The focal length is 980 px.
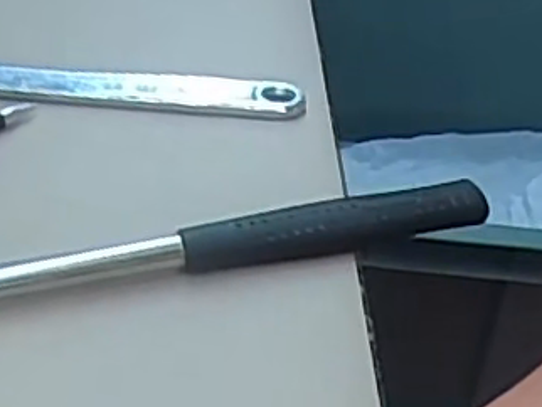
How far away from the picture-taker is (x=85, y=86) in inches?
18.12

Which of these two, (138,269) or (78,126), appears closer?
(138,269)

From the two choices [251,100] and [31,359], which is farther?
[251,100]

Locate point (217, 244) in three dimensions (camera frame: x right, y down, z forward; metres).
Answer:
(-0.020, 0.016, 0.371)

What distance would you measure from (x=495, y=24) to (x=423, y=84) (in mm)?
91

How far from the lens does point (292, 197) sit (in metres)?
0.458

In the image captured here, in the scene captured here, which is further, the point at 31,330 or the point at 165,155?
the point at 165,155

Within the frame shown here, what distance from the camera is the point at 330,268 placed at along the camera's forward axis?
382mm

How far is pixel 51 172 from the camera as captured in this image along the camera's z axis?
1.459 ft

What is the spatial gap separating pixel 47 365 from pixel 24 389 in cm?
1.1

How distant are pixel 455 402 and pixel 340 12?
35.5 cm

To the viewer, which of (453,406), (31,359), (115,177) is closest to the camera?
(31,359)

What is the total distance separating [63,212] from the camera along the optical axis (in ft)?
1.453

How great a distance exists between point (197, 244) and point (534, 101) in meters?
0.575

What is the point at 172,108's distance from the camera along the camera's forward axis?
46.2 centimetres

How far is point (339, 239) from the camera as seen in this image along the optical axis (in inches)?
15.03

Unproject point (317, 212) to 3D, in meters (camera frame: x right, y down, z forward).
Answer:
(0.018, 0.004, 0.383)

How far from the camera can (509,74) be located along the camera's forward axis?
0.849m

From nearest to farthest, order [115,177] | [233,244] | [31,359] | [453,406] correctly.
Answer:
[31,359] → [233,244] → [115,177] → [453,406]

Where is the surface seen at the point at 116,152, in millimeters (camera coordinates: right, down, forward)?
(-71, -24, 451)

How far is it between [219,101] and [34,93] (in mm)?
86

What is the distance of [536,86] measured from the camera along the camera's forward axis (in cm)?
85.7

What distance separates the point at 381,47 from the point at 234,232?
0.510 metres
